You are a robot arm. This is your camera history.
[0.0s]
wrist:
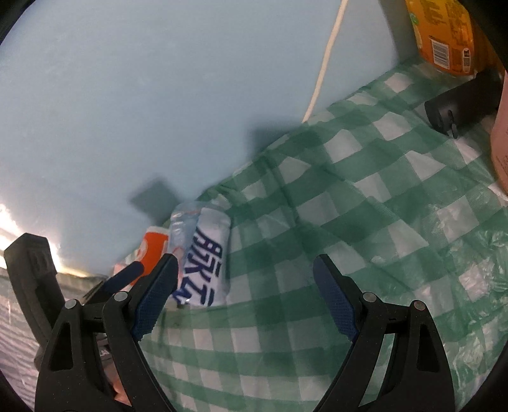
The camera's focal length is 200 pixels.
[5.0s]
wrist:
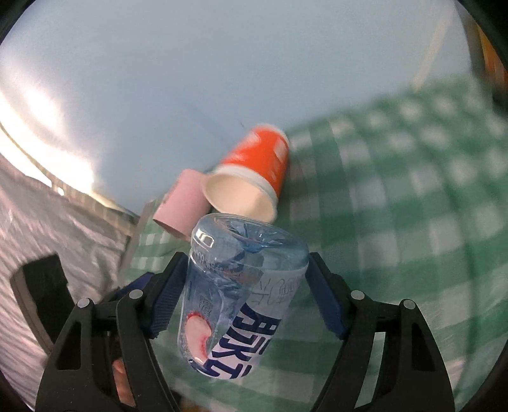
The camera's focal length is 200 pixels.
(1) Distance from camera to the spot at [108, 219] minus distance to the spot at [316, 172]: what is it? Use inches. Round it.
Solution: Around 12 inches.
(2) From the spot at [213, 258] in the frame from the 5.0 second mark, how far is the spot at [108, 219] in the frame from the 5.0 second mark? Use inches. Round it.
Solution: Around 24 inches.
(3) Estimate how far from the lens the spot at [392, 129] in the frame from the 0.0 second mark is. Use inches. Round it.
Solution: Around 6 inches.
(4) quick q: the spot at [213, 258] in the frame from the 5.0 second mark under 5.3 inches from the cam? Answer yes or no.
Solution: Yes.
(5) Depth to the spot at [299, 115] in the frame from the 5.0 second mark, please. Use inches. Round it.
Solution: Around 11 inches.
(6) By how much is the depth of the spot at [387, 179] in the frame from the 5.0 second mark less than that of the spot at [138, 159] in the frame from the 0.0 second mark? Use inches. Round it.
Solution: 3 inches.
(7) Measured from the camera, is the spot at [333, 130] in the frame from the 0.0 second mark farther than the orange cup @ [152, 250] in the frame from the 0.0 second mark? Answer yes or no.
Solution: No.
